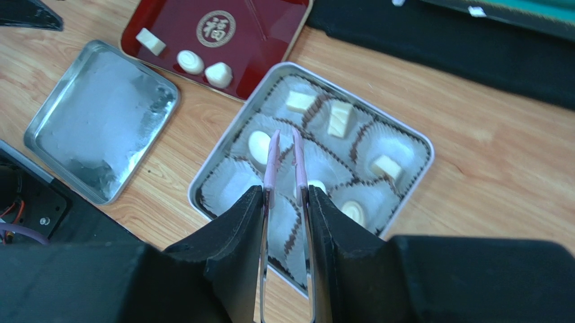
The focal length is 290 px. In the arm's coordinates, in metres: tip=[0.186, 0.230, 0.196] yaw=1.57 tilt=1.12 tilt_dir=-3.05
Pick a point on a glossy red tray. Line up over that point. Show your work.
Glossy red tray: pixel (240, 32)
Spot straight below the gripper: (314, 213)
Gap right in the picture: about -0.090 m
Gap up in the picture: about 0.236 m
Picture right, in the arm's axes = (cos(yaw), sin(yaw)) = (cos(1.57), sin(1.57)) = (0.001, 1.000)
Picture up, in the arm's axes = (-sin(yaw), cos(yaw)) = (-1.000, 0.001)
Move = gap right * picture right + gap up * picture up = -0.090 * (0.001, 1.000) + 0.236 * (-1.000, 0.001) = (-0.236, -0.090) m
Goal = tip + move = (0.186, 0.230) + (-0.236, -0.090) = (-0.050, 0.140) m
Length of the move = sqrt((-0.236)^2 + (-0.090)^2) = 0.253 m
Lined up before the move (within 0.02 m)? 0.253 >= 0.02, so no
